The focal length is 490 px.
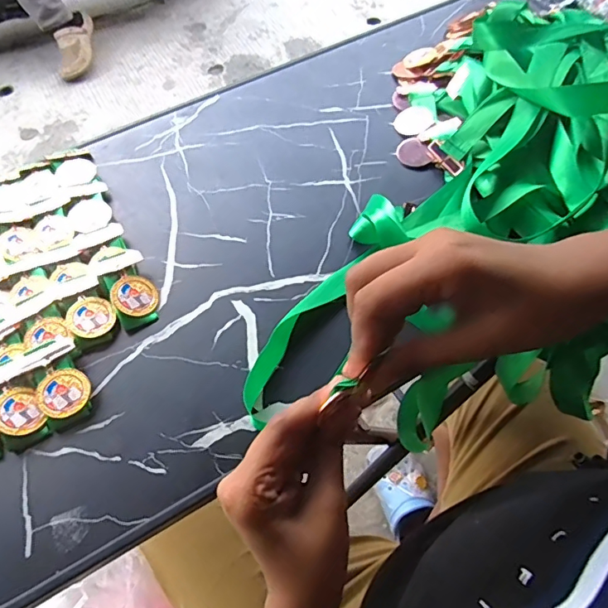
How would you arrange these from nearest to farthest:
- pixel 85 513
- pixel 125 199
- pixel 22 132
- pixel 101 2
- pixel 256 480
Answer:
pixel 256 480
pixel 85 513
pixel 125 199
pixel 22 132
pixel 101 2

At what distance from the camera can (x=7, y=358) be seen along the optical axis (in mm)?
388

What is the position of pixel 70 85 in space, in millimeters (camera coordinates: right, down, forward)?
(-873, -817, 1836)

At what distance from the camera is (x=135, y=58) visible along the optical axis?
1908 mm

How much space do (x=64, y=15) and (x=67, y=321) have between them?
1.843 m

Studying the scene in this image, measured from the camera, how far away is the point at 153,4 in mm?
2100

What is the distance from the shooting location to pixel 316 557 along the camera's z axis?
264 millimetres

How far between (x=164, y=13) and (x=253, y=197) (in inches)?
80.64

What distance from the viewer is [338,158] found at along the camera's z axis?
504 mm

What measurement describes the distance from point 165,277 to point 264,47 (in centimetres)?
177.5

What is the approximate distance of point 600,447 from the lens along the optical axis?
0.561 meters

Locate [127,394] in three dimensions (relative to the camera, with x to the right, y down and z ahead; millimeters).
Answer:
(-137, 70, 381)

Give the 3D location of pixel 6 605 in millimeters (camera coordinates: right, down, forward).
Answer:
(-189, 191, 312)

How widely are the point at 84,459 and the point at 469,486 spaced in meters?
0.414

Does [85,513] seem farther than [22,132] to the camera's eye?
No

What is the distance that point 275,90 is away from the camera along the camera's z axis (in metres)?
0.560

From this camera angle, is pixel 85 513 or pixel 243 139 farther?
pixel 243 139

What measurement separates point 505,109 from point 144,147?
0.366 m

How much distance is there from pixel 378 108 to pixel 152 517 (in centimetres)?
45.7

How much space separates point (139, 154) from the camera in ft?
1.703

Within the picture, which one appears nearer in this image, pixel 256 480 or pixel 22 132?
pixel 256 480

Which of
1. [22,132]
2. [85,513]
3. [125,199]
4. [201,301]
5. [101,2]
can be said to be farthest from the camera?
[101,2]

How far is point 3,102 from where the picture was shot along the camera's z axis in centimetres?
179.2
